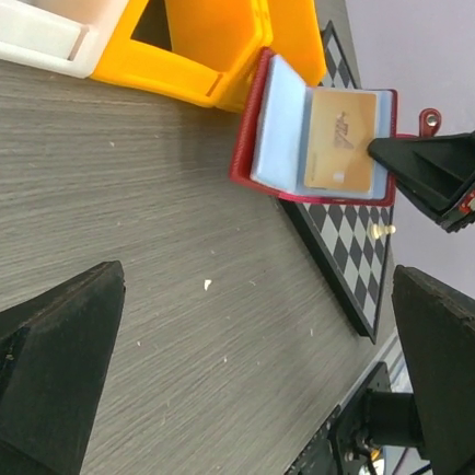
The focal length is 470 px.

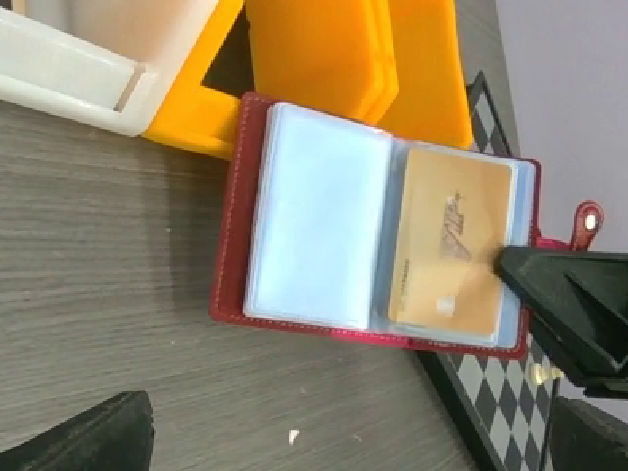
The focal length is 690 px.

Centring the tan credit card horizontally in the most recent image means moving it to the left.
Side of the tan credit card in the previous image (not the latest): right.
